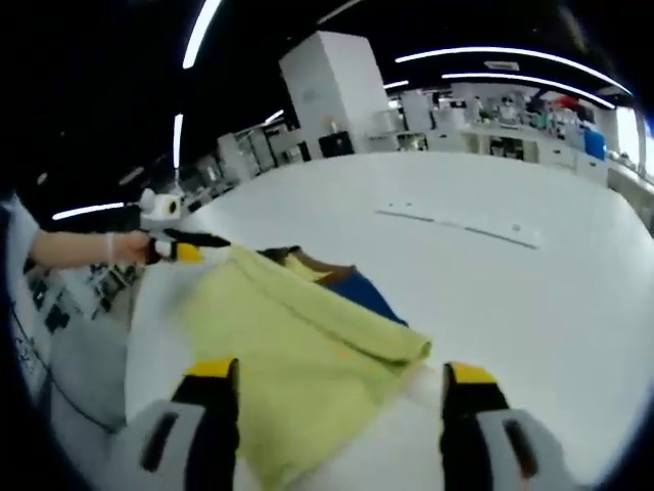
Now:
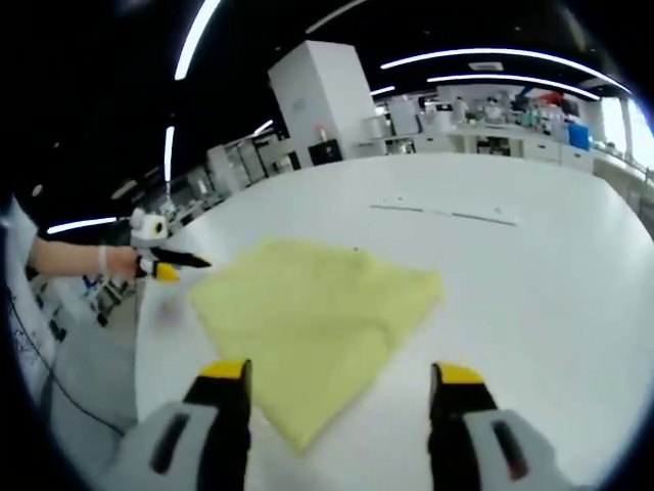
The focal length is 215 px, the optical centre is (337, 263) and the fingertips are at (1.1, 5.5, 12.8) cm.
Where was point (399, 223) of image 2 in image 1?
[403, 236]
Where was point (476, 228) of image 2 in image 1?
[491, 250]
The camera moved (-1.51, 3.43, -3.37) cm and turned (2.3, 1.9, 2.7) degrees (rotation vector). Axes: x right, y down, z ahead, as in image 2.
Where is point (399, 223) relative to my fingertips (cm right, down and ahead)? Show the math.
In image 1: (403, 236)
Lens distortion: small
Without the rotation = (403, 236) rotated by (-2.3, -1.9, -2.7) degrees = (394, 242)
Shift in y = 242 - 223 = 19 px
Pixels from centre = 242 - 263 = -21 px
Depth = (focal length · move down - pixels from centre · move ahead) / shift = (215 · 3.43 - (-21) · (-3.37)) / 19 = (737.45 - 70.77) / 19 = 666.68 / 19 = 35.1 cm
Right of the camera ≈ 10.4 cm
Down from the camera ≈ -6.8 cm
Offset = (right, down, depth) - fingertips = (10.4, -6.8, 35.1) - (1.1, 5.5, 12.8) = (9.3, -12.3, 22.3) cm
Between the fingers? no
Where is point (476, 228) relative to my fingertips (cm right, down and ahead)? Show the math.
In image 1: (491, 250)
Lens distortion: too large to triangulate
Depth by eye ≈ 26.9 cm
Right of the camera ≈ 20.7 cm
Down from the camera ≈ -5.2 cm
Offset = (right, down, depth) - fingertips = (20.7, -5.2, 26.9) - (1.1, 5.5, 12.8) = (19.6, -10.7, 14.1) cm
Between the fingers? no
